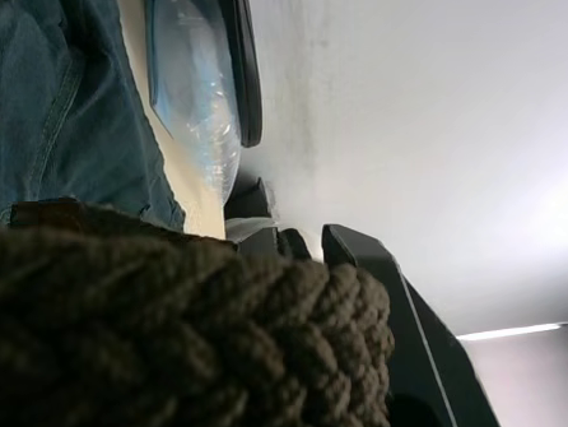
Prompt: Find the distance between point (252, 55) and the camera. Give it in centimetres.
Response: ~63.2 centimetres.

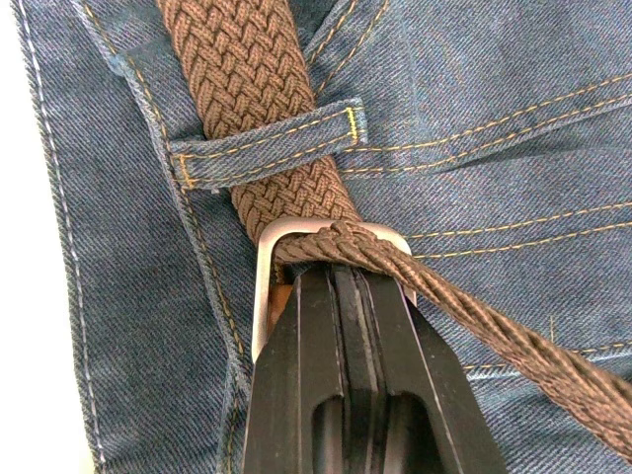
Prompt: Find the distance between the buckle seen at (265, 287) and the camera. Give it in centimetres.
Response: ~8.7 centimetres.

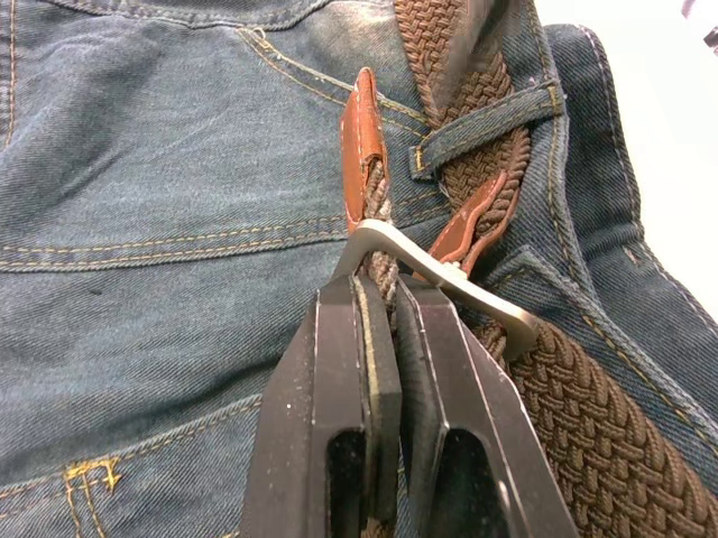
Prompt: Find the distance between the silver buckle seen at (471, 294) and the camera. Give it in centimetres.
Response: ~8.8 centimetres.

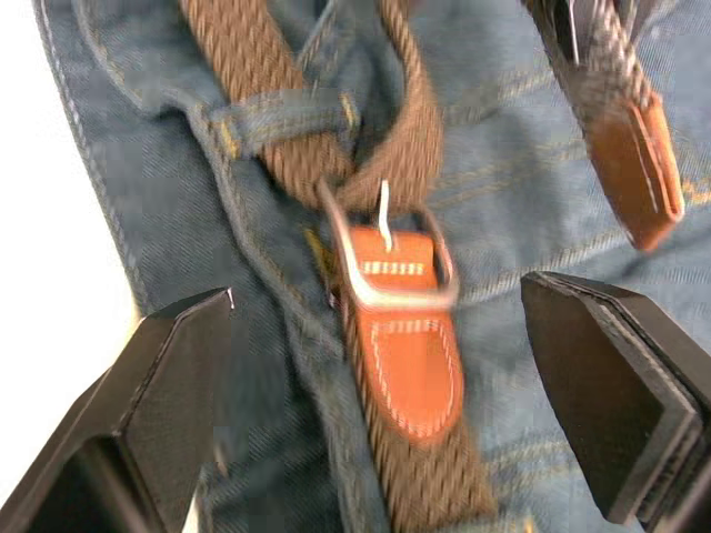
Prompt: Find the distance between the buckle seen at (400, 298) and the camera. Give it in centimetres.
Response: ~11.3 centimetres.

